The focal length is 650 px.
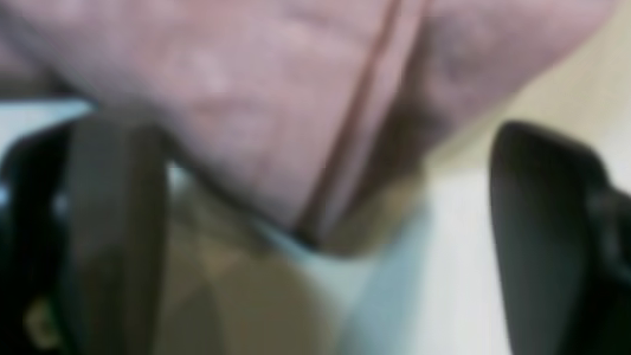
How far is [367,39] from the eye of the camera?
121 mm

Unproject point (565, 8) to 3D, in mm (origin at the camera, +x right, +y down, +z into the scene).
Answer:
(49, -33, 129)

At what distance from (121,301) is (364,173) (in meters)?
0.060

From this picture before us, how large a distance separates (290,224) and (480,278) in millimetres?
41

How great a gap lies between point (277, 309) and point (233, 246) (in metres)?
0.015

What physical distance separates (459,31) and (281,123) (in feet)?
0.127

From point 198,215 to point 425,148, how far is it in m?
0.046

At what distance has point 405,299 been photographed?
0.413 ft

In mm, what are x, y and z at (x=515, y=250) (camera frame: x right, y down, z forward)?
(30, 11, 96)

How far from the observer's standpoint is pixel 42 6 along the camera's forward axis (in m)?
0.117

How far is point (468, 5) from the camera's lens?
125 millimetres

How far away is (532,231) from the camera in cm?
9.0

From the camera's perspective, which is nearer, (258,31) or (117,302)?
(117,302)

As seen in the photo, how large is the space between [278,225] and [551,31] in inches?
2.52

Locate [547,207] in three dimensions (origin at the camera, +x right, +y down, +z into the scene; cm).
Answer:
(3.1, 0.4, 8.6)

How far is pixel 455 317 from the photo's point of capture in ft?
0.414

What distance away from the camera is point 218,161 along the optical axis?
0.384ft

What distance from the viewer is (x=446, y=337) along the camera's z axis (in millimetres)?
125

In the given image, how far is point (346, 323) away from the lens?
0.405ft
